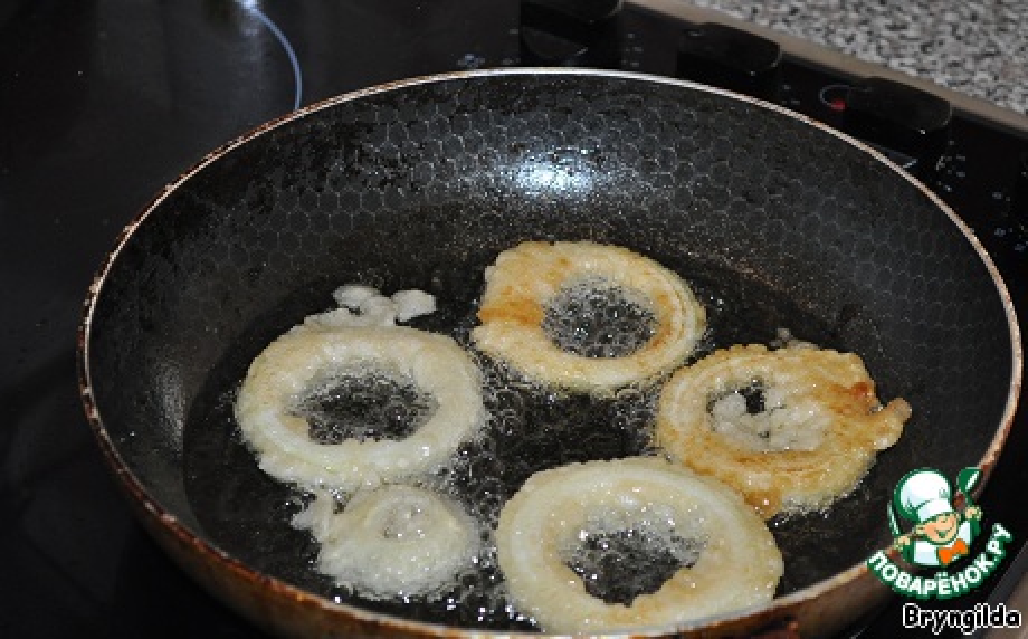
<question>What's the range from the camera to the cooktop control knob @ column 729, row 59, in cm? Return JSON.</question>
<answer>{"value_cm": 80.3}</answer>
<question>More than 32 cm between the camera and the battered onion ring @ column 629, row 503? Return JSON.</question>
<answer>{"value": true}</answer>
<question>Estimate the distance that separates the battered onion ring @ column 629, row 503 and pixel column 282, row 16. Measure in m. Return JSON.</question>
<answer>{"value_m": 0.323}</answer>
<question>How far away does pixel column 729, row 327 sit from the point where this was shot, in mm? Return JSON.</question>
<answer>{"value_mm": 727}</answer>
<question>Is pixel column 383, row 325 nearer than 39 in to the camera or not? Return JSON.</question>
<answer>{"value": true}</answer>
